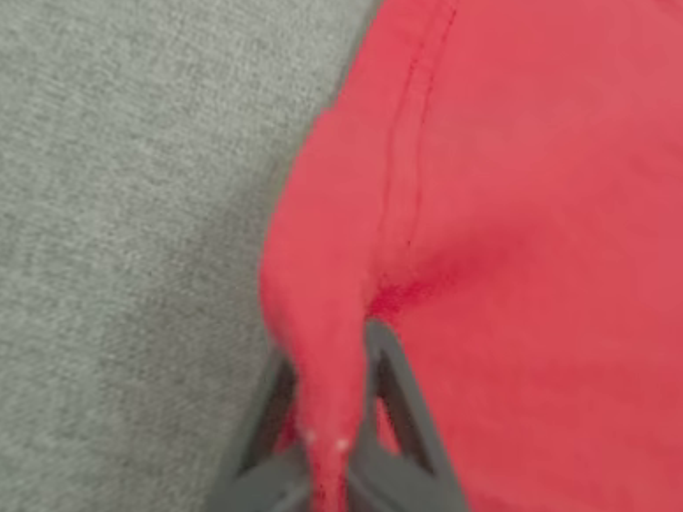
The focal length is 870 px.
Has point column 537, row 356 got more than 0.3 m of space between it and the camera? no
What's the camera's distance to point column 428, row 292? roughly 0.139 m
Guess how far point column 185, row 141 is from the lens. roughly 0.145 m
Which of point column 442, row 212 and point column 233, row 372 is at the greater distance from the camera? point column 442, row 212
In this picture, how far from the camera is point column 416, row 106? roughly 0.165 m
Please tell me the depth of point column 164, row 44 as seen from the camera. roughly 0.156 m
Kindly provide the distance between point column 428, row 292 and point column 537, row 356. roughly 0.022 m
